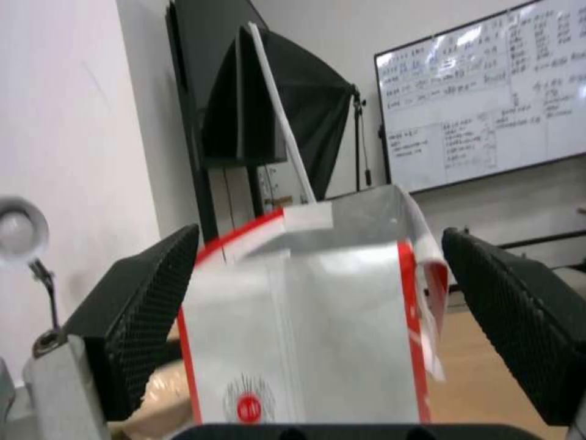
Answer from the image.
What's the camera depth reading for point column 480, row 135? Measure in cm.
Estimated at 225 cm.
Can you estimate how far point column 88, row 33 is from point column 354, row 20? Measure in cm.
Close to 217 cm.
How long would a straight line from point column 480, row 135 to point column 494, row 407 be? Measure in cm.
Around 225 cm, point to point.
